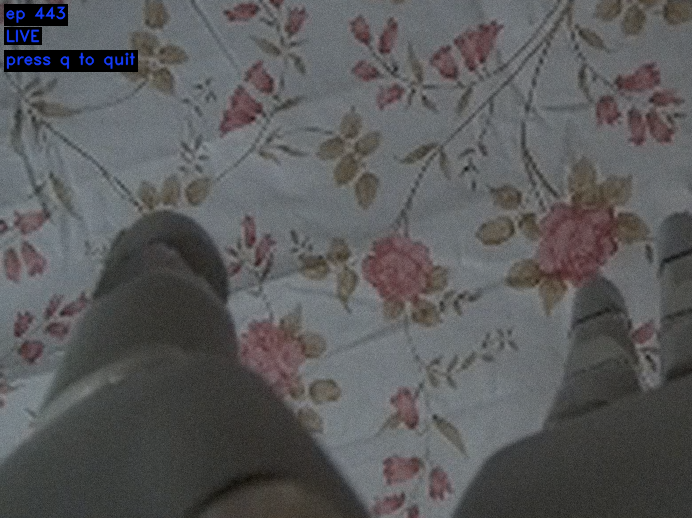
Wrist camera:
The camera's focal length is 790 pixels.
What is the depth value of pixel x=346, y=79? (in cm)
approx. 61 centimetres
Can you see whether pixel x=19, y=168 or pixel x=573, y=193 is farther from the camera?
pixel x=19, y=168
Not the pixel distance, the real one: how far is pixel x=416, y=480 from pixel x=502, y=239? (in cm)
approx. 16 centimetres
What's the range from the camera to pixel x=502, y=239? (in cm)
approx. 55 centimetres
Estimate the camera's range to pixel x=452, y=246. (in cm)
approx. 56 centimetres
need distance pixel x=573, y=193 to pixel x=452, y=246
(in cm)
approx. 9 centimetres
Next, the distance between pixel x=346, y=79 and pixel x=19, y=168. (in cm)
approx. 28 centimetres
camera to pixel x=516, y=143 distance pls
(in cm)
approx. 55 centimetres
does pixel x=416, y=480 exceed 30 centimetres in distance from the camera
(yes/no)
yes
